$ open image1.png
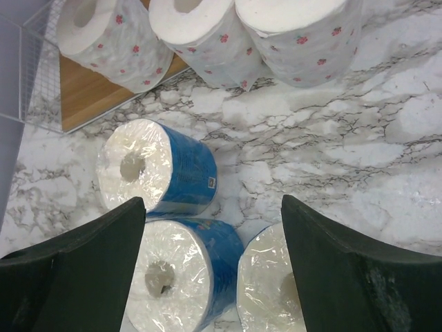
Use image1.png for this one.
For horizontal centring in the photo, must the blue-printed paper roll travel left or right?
Right.
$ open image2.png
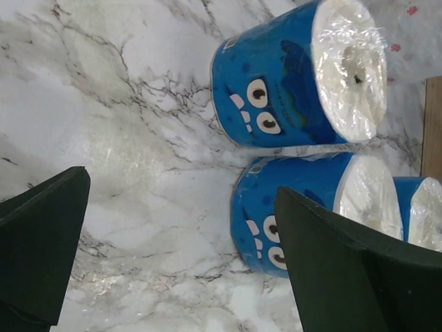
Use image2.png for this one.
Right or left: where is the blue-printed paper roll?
Right.
